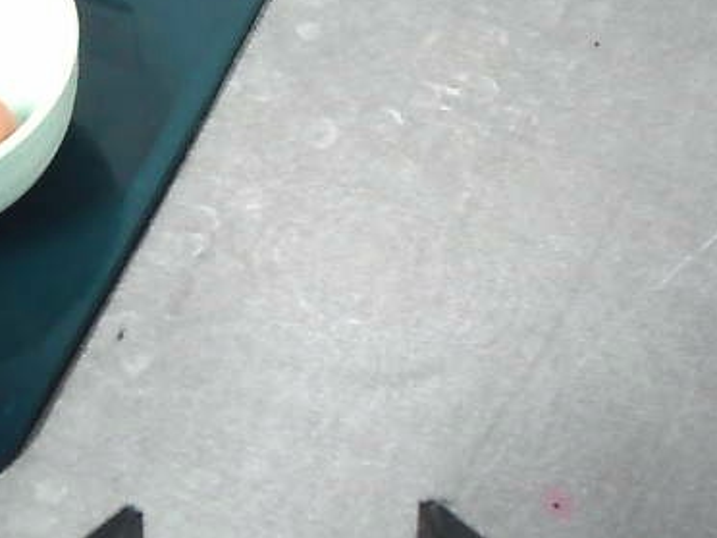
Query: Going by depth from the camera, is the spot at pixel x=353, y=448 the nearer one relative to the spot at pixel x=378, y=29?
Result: Yes.
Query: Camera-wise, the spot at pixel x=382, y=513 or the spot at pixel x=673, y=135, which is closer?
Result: The spot at pixel x=382, y=513.
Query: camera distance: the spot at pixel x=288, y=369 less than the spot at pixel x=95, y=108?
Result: Yes.
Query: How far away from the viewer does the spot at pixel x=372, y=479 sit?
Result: 28.5 centimeters.
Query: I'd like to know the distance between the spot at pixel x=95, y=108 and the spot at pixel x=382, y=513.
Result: 19.7 centimeters.
